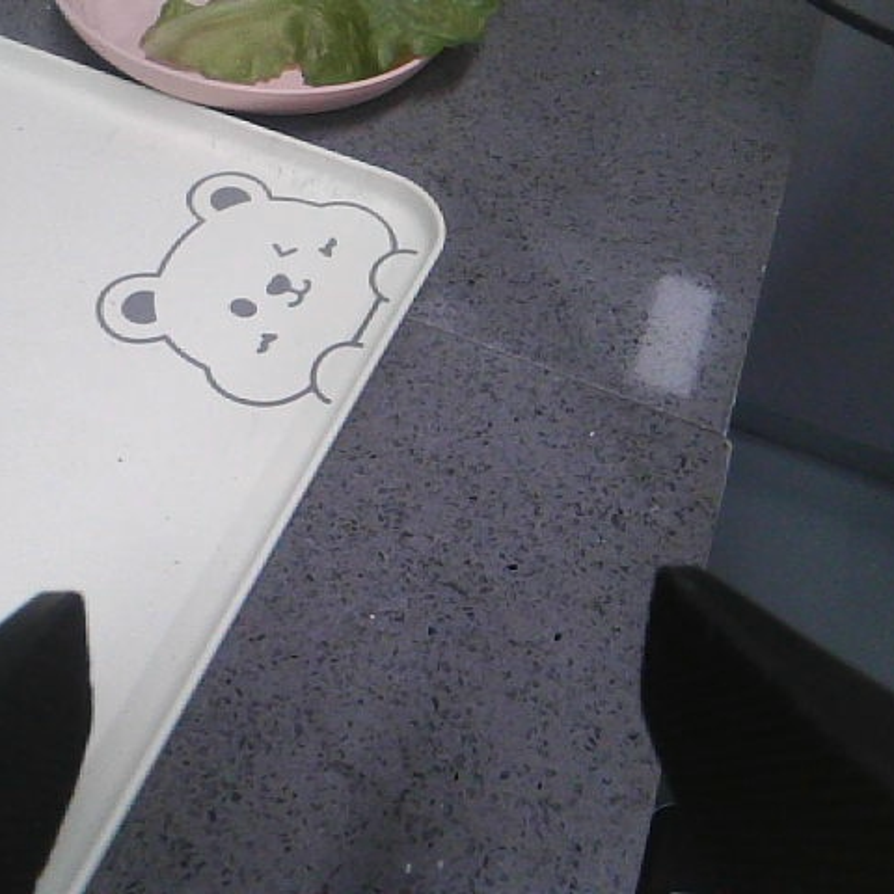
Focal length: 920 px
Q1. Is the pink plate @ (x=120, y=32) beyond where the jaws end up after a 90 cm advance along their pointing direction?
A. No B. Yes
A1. A

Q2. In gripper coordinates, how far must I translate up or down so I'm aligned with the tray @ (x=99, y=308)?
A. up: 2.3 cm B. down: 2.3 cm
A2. B

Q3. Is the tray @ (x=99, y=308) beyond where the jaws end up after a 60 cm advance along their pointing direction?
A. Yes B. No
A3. B

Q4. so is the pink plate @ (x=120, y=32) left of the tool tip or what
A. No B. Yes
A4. B

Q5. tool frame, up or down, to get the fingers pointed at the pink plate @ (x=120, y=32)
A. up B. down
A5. A

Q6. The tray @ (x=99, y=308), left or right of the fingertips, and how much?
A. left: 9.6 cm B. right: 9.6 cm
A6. A

